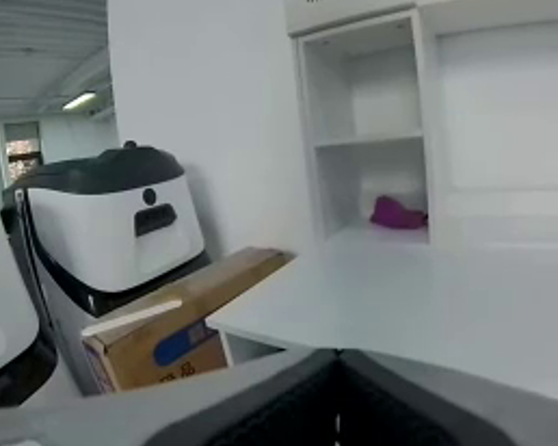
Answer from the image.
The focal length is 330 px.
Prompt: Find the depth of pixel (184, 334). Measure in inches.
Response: Approximately 31.0 inches.

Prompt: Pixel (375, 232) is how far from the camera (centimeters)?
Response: Approximately 77.6 centimeters.

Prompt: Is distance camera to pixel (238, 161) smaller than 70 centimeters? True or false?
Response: False.

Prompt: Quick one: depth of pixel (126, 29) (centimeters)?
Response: Approximately 145.1 centimeters.

